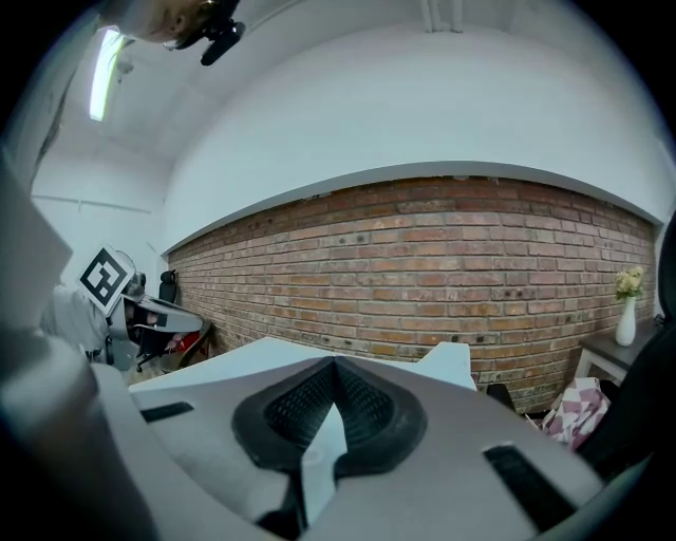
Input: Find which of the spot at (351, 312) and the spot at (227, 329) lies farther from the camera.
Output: The spot at (227, 329).
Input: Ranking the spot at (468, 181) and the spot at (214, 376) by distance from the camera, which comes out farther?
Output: I'd go with the spot at (468, 181).
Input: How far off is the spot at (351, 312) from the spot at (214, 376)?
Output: roughly 555 millimetres
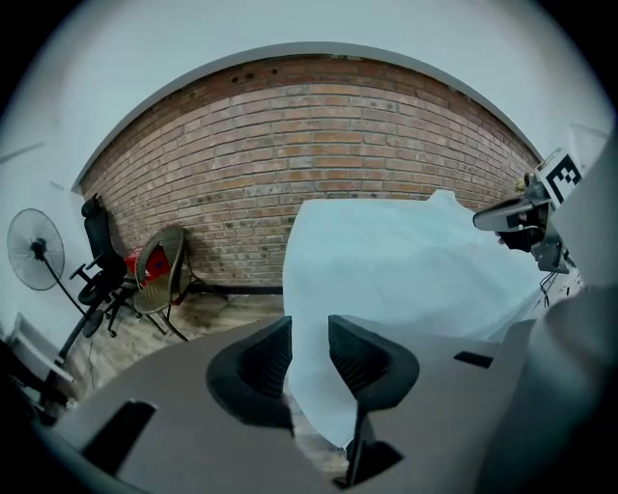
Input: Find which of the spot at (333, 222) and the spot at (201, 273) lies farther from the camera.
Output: The spot at (201, 273).
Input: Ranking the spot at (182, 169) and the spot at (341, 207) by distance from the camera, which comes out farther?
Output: I'd go with the spot at (182, 169).
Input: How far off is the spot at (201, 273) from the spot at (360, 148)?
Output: roughly 1350 millimetres
